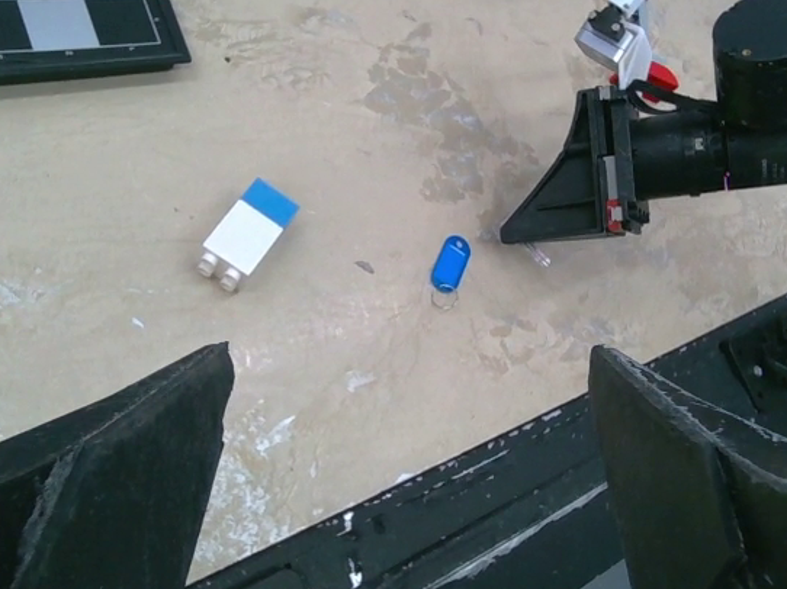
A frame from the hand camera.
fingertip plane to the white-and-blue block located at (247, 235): 173 mm
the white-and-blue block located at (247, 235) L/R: left
